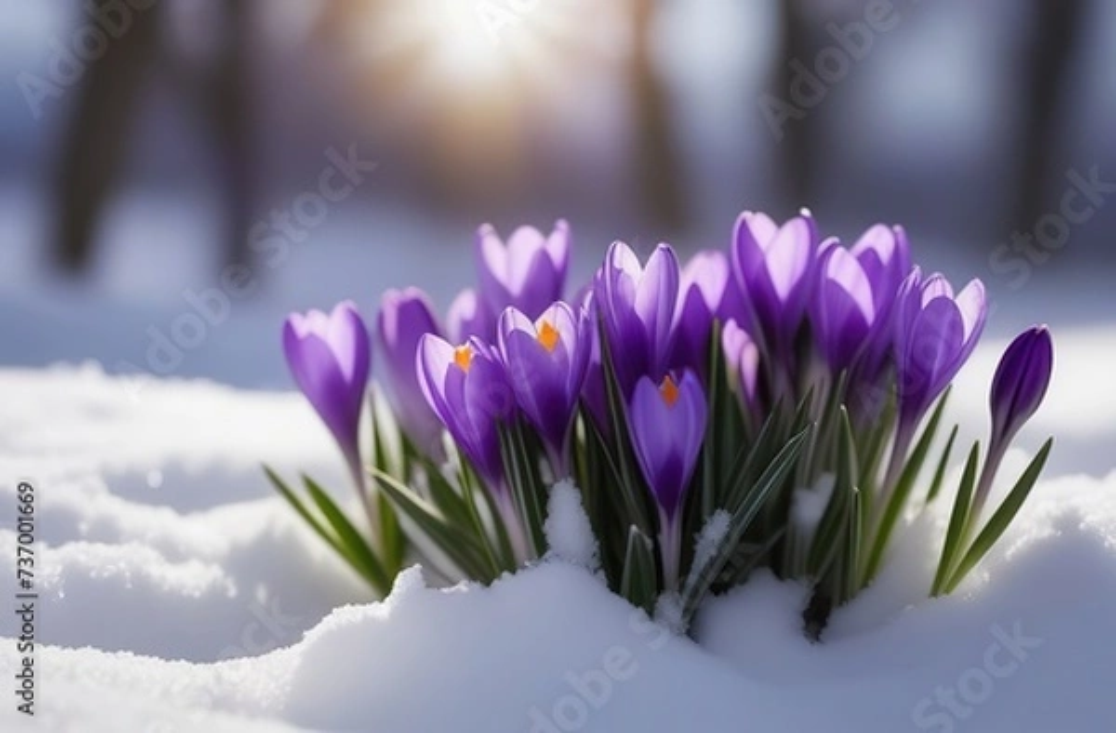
nearer the camera, the surface at (270, 585) or the purple crocus flower at (668, 453): the purple crocus flower at (668, 453)
direct distance the surface at (778, 240)–the green leaf at (901, 493): 109 mm
line length the purple crocus flower at (668, 453) to the cluster of crocus flowers at (668, 413): 14 mm
the green leaf at (901, 493) distance to camera: 834 mm
